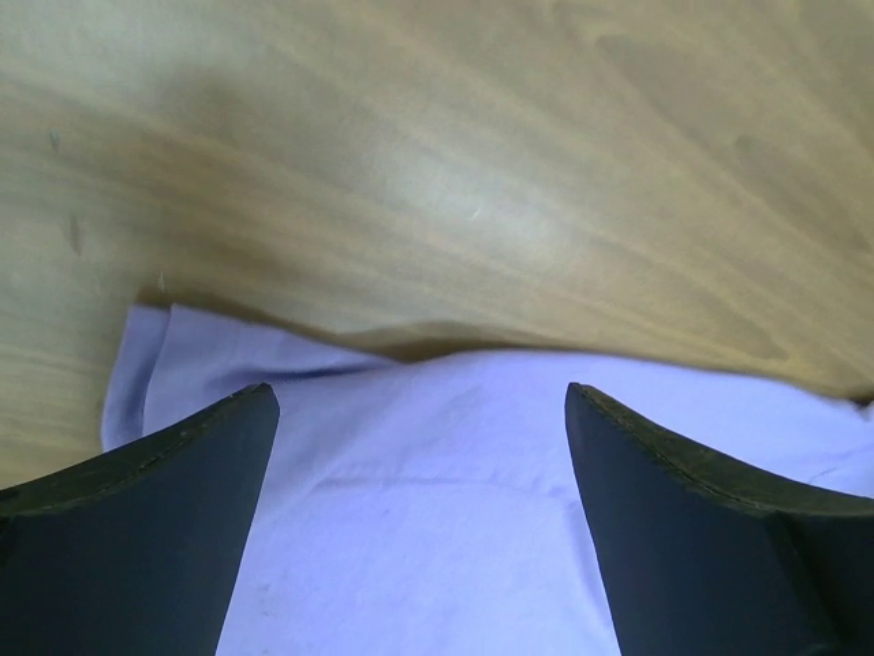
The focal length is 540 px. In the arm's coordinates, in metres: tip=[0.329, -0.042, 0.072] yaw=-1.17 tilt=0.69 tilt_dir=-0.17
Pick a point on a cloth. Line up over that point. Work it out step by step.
Cloth: at (419, 522)
Going straight down, the gripper lands at: (357, 330)
Gap right in the image: about 0.024 m
Gap up in the image: about -0.097 m
Image right, in the arm's axes = (cos(yaw), sin(yaw)) = (cos(-1.17), sin(-1.17)) = (0.390, -0.921)
Image up, in the arm's axes = (-sin(yaw), cos(yaw)) = (0.921, 0.390)
Move = gap right * image right + gap up * image up = 0.024 * (0.390, -0.921) + (-0.097) * (0.921, 0.390) = (-0.080, -0.060) m
New position = tip + move = (0.329, -0.042) + (-0.080, -0.060) = (0.249, -0.102) m
Length of the move = sqrt((-0.080)^2 + (-0.060)^2) = 0.100 m
Lined up before moving (within 0.02 m)? 0.100 >= 0.02, so no
